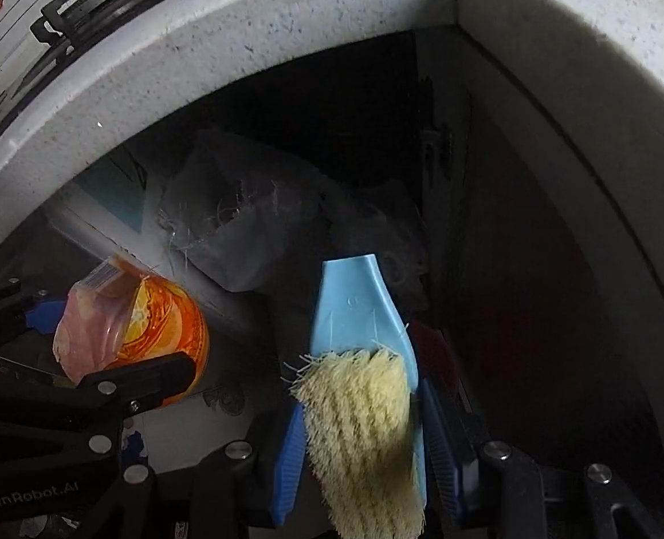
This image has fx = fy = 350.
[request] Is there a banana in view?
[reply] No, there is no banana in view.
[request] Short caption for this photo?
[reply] Robot gripper holding a scrubbing brush
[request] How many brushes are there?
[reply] Just one
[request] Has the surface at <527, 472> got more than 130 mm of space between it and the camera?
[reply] No.
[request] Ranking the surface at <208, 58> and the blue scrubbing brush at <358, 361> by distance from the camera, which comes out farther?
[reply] The surface at <208, 58>.
